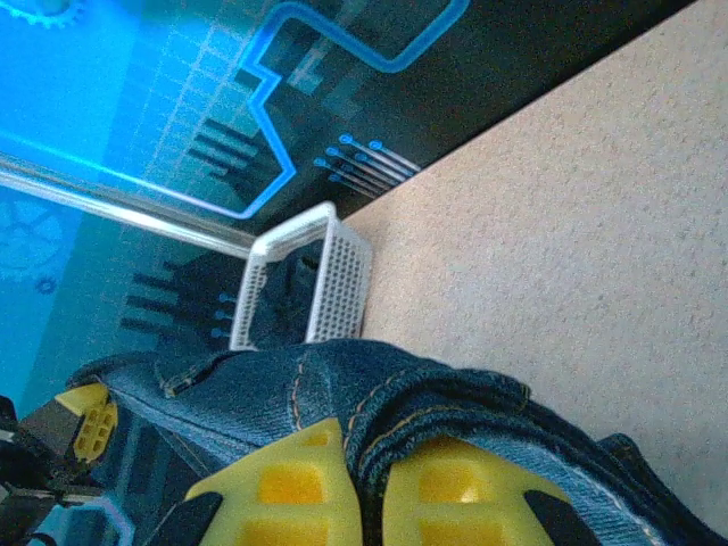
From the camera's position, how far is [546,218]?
1.512 ft

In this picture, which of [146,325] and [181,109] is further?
[146,325]

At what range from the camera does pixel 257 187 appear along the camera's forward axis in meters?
0.764

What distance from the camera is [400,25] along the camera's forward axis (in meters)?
0.452

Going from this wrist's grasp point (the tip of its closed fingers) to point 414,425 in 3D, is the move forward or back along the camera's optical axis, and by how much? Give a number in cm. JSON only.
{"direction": "back", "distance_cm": 2.0}

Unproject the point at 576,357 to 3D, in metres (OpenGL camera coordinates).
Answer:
(0.187, -0.071, -0.394)

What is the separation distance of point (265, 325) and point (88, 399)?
40.6cm

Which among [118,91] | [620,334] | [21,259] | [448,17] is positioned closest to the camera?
[620,334]

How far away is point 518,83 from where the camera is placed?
0.504 m

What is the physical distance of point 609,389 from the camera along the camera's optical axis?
36.3 centimetres

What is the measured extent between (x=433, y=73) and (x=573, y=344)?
1.082 ft

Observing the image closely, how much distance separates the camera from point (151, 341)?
810 millimetres

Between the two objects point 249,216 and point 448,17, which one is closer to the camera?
point 448,17

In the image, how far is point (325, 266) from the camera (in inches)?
24.25

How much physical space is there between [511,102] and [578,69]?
7.9 cm

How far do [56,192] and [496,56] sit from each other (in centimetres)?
74.0

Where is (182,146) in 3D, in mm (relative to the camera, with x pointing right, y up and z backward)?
(-278, 200, -673)

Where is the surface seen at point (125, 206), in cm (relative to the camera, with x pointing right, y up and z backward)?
(-44.4, 13.2, -81.8)

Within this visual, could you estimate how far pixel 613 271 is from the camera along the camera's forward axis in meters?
0.387

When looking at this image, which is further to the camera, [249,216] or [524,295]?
[249,216]

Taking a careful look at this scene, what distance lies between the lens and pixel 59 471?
1.198 feet

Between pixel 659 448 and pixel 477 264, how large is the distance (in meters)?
0.260

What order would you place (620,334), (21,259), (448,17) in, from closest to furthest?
1. (620,334)
2. (448,17)
3. (21,259)

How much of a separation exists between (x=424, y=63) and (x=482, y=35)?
0.222 ft

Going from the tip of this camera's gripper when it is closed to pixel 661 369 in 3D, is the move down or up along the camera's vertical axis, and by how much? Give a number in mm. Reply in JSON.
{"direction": "down", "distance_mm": 35}

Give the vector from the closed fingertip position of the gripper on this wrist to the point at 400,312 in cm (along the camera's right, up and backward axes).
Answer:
(4.8, -1.4, -52.8)

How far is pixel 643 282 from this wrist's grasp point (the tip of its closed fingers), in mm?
355
